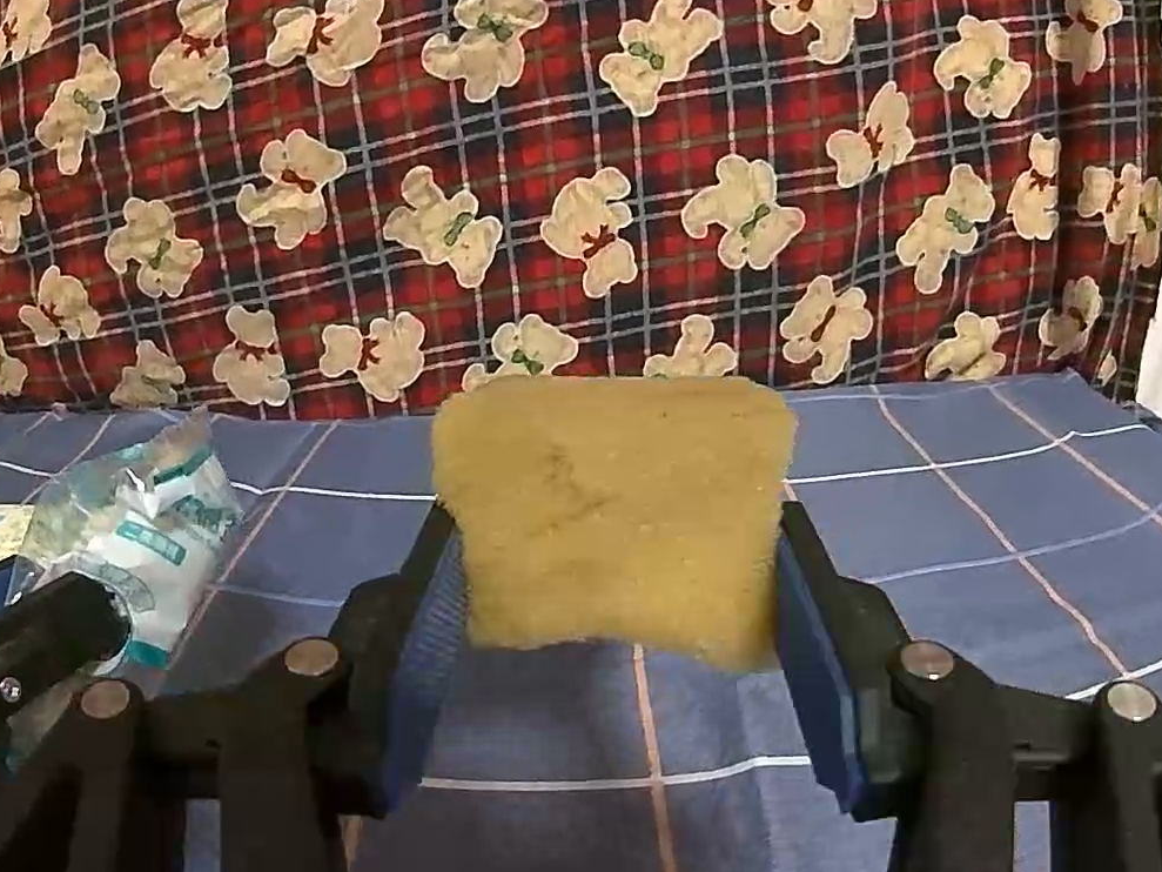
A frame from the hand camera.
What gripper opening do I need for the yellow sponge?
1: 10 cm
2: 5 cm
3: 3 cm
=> 2
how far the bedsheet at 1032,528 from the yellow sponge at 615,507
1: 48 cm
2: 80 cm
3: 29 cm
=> 3
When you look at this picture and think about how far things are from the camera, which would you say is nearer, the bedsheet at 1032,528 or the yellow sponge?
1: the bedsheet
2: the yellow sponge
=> 2
